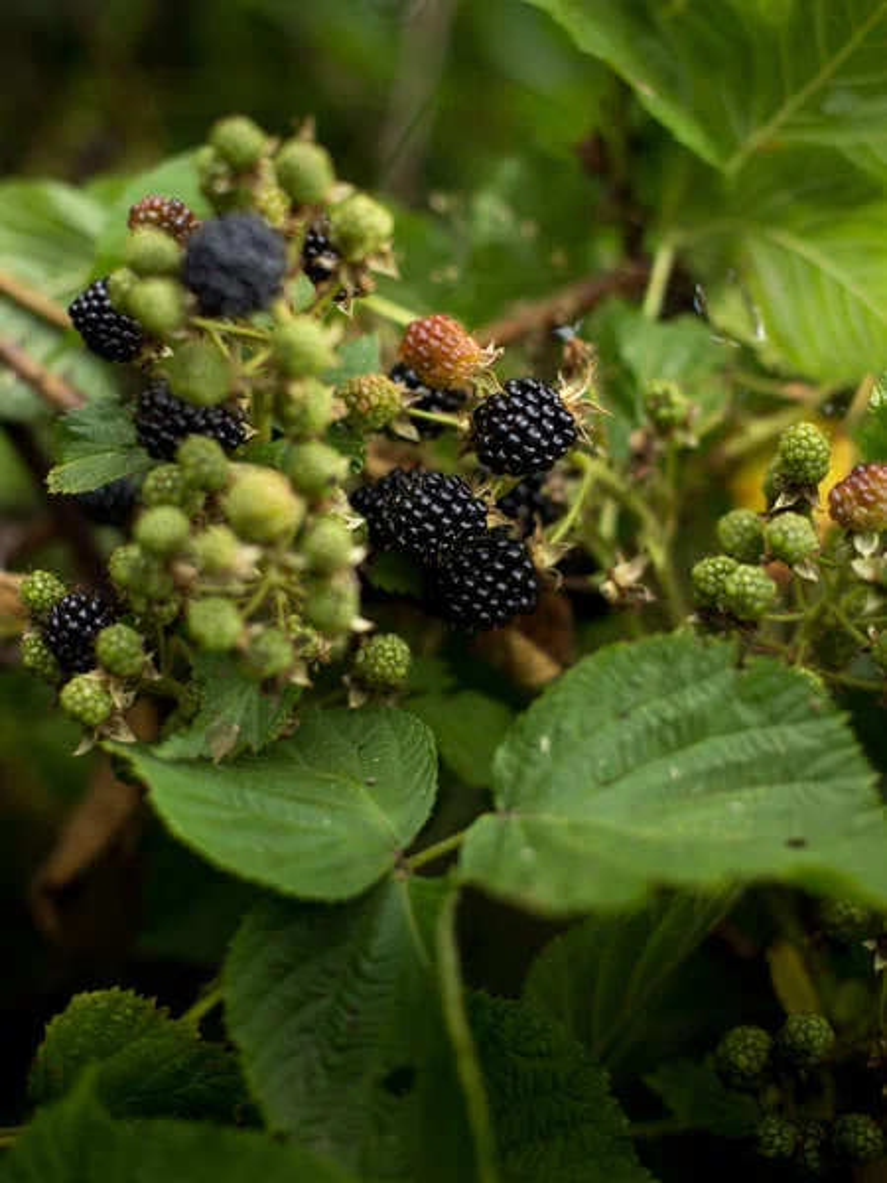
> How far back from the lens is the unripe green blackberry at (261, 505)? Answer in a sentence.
In this image, the depth of the unripe green blackberry at (261, 505) is roughly 24.1cm.
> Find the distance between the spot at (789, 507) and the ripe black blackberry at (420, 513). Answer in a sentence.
The real-world distance between the spot at (789, 507) and the ripe black blackberry at (420, 513) is approximately 6.1cm.
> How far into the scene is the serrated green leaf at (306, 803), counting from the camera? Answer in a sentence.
The range from the camera to the serrated green leaf at (306, 803) is 26.5cm.
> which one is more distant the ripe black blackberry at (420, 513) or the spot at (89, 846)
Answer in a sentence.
Of the ripe black blackberry at (420, 513) and the spot at (89, 846), the one sitting further away is the spot at (89, 846).
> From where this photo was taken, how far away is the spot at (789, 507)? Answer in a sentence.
From the lens, the spot at (789, 507) is about 28.7cm away.
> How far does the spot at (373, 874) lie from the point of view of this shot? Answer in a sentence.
The camera depth at the spot at (373, 874) is 25.7cm.
